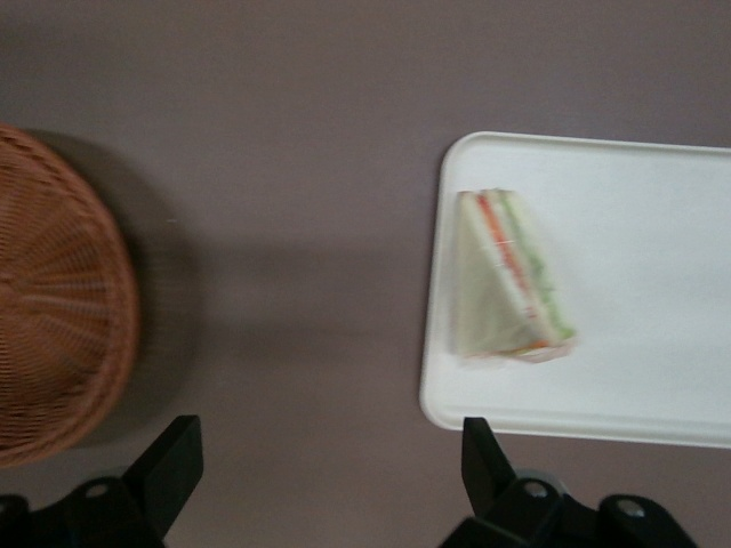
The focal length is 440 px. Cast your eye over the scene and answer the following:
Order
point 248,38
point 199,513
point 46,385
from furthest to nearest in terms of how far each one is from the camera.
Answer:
point 199,513 > point 46,385 > point 248,38

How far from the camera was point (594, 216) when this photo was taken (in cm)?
38.8

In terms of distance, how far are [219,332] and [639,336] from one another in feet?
1.266

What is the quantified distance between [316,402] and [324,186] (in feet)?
0.659

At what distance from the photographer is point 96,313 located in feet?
1.293

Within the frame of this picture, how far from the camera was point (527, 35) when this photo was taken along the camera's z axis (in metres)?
0.367

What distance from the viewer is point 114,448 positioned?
0.430 metres

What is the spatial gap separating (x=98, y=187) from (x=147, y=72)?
109 millimetres

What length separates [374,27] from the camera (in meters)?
0.368

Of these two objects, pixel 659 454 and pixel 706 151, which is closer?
pixel 706 151

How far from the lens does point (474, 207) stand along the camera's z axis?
1.198 feet

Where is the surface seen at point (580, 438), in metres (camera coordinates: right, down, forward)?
(0.201, 0.151, 0.417)

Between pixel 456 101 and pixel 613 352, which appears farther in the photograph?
pixel 613 352

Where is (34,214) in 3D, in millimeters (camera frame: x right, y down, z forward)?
(-289, -57, 381)

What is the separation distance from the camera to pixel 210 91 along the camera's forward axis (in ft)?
1.239

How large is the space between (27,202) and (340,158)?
27.2 cm

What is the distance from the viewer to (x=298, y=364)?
0.414 meters

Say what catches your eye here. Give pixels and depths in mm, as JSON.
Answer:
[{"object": "tray", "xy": [640, 387], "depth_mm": 410}, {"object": "sandwich", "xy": [508, 277], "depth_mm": 331}]
